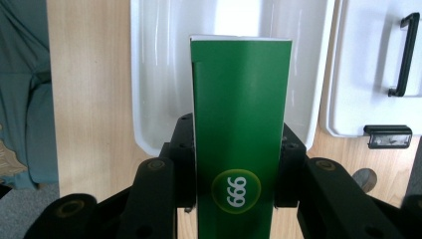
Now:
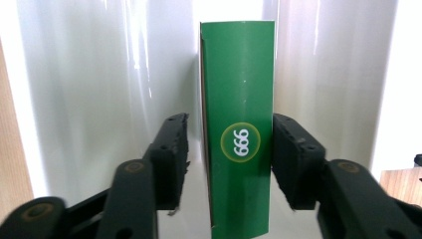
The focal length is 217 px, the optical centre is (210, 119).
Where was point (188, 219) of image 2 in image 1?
hidden
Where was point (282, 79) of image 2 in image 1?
hidden
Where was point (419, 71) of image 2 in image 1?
[366, 65]
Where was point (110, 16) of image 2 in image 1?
[159, 14]
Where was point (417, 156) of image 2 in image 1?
[366, 127]
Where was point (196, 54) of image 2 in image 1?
hidden
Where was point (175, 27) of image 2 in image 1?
[201, 24]
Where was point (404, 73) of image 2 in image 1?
[356, 66]
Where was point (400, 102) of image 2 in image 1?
[354, 86]
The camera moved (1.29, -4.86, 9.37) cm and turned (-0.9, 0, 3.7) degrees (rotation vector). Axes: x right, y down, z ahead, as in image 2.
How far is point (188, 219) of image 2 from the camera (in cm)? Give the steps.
Same point in image 1: hidden, so can't triangulate
Depth by eye: about 25.9 cm
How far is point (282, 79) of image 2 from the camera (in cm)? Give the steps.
Same point in image 1: hidden, so can't triangulate
Depth by eye: about 22.6 cm
